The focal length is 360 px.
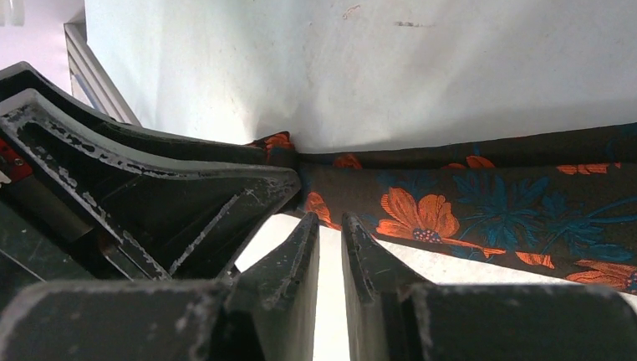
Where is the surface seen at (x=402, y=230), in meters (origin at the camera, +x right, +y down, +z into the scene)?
(0.038, 0.023, 0.163)

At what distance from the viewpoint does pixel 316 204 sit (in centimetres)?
20.4

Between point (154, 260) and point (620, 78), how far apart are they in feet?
0.582

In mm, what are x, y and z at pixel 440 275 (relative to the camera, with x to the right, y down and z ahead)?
(59, 46, 174)

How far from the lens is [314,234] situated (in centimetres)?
12.2

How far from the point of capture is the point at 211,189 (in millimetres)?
164

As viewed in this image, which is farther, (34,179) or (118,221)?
(118,221)

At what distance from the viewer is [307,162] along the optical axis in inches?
8.35

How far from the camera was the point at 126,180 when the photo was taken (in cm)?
13.8

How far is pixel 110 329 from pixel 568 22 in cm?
13.9

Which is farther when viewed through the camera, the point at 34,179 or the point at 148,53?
the point at 148,53

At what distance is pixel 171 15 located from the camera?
28.2 centimetres

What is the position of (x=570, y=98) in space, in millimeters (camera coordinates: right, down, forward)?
(83, -27, 114)

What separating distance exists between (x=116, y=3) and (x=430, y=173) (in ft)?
1.184

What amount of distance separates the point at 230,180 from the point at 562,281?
5.53 inches

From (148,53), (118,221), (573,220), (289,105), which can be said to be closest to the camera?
(573,220)

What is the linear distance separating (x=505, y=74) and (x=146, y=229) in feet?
0.500

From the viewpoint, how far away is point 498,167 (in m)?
0.129

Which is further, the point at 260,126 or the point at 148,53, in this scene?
the point at 148,53

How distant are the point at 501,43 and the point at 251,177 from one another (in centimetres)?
11.9

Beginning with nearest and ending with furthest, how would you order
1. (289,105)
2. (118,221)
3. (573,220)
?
(573,220) → (118,221) → (289,105)

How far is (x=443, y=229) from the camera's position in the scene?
14.7 cm

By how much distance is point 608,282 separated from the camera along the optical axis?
0.116 m
